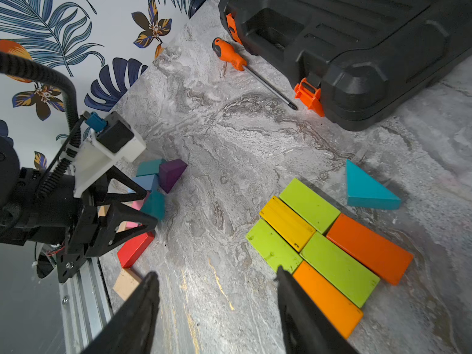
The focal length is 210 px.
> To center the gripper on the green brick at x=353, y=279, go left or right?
right
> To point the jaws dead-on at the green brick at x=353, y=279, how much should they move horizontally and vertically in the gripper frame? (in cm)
right by 12.1 / down by 8.1
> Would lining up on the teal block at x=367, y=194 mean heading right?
yep
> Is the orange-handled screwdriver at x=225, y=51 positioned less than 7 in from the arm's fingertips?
nope
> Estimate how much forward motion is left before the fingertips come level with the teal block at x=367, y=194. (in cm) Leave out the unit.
10.3
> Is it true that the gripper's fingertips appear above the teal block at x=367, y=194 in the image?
nope
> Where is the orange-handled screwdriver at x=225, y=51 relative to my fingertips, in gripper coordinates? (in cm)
right by 0.9 / up by 9.6 / forward by 40.0
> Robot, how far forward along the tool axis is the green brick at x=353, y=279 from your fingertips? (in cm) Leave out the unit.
6.2
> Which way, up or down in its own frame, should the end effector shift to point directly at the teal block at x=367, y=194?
down
